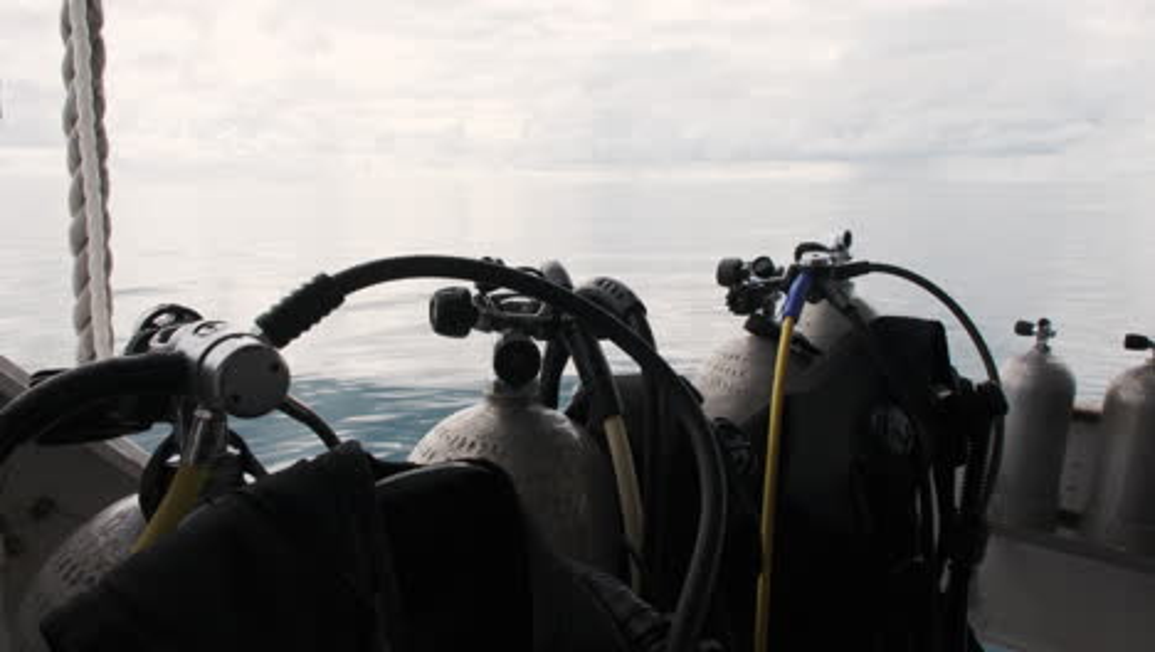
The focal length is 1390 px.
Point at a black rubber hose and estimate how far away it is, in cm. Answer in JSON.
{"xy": [978, 344], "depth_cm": 175.1}
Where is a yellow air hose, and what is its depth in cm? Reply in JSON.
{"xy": [625, 490], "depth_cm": 120.9}
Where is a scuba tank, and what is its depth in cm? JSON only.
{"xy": [526, 433], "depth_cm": 119.5}
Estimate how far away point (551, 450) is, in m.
1.188
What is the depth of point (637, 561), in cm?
119.5
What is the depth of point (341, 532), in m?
0.817
